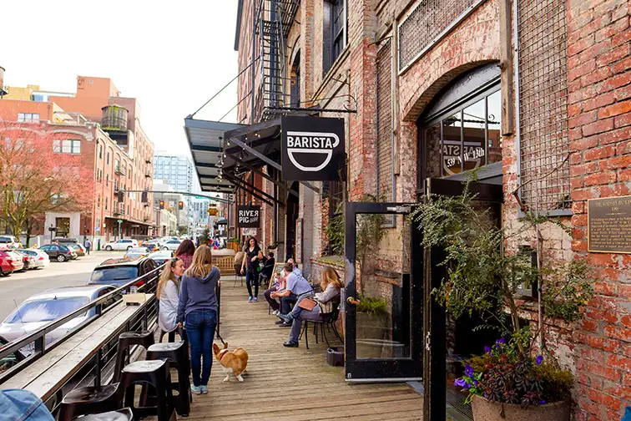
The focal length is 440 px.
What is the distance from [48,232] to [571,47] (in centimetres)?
5874

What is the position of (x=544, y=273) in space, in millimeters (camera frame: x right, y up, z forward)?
(1838, -505, 3566)

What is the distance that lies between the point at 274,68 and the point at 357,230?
38.2 feet

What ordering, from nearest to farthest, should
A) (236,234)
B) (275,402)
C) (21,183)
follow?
(275,402) → (236,234) → (21,183)

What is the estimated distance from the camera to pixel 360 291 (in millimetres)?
6996

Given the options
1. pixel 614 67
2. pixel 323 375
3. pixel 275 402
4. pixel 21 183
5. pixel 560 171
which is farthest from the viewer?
pixel 21 183

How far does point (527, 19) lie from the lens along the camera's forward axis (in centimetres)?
421

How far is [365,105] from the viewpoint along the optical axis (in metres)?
8.15

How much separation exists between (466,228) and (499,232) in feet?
0.92

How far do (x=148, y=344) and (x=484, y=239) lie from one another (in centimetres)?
391

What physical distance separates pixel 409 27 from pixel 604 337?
5330 mm

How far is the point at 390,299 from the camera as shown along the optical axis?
6.79m

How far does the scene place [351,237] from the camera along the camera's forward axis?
5.75 metres

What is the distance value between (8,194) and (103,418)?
42.4 meters

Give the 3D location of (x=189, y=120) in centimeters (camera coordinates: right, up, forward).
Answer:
(-379, 271, 1342)

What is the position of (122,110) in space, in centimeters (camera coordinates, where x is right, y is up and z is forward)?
(-3306, 1706, 7606)

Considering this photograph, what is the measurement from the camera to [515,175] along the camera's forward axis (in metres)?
4.32

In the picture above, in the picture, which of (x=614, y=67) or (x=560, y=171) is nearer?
(x=614, y=67)

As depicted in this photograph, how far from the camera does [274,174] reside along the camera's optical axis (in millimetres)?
19141

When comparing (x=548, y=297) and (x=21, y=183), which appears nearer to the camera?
(x=548, y=297)

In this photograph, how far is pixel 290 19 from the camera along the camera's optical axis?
15242 millimetres

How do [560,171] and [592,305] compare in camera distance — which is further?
[560,171]

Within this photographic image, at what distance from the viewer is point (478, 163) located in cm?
543
